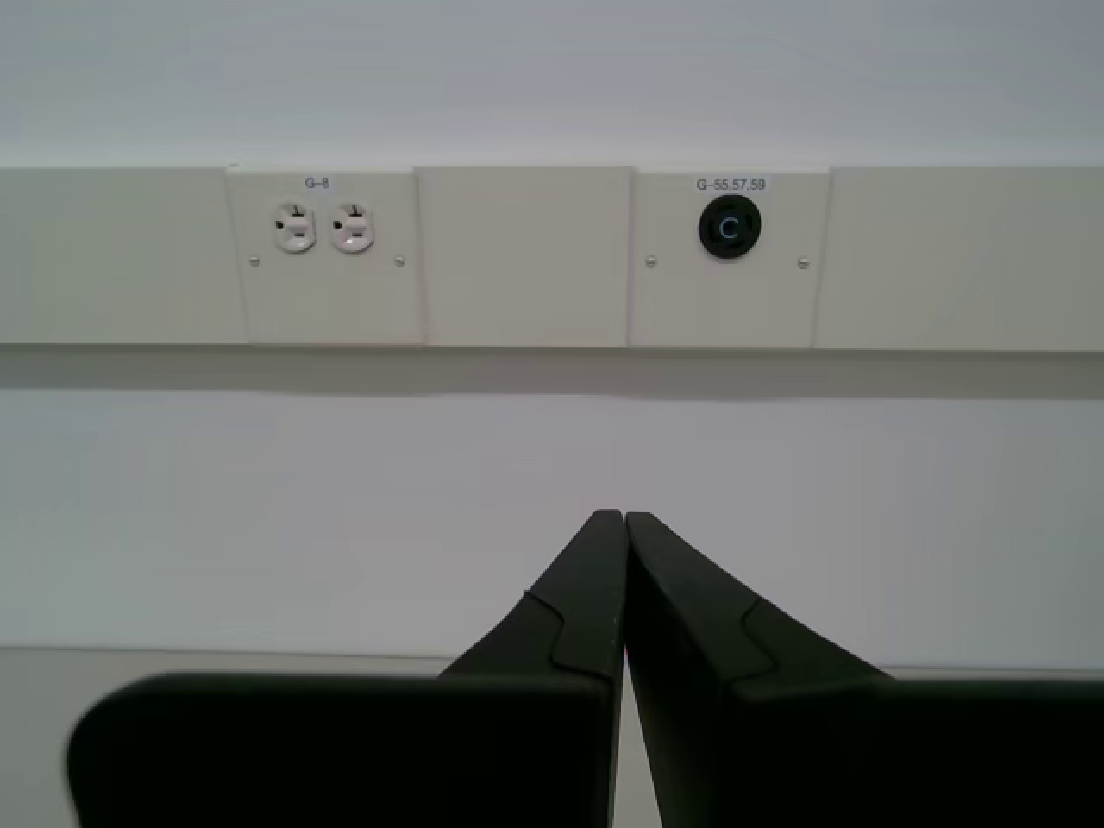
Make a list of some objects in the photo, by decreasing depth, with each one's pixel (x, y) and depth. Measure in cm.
1. white electrical outlet: [294, 221], 43.7 cm
2. white electrical outlet: [351, 223], 43.7 cm
3. black round power socket: [730, 226], 43.2 cm

